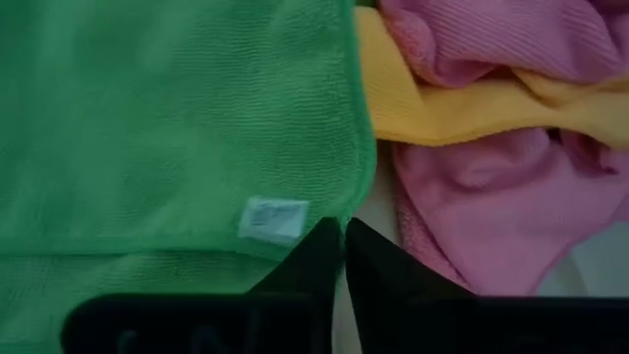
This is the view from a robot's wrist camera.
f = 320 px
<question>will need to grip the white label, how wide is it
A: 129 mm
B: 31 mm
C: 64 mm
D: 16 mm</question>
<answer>D</answer>
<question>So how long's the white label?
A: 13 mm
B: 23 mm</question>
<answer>B</answer>
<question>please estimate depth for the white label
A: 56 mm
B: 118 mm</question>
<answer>B</answer>
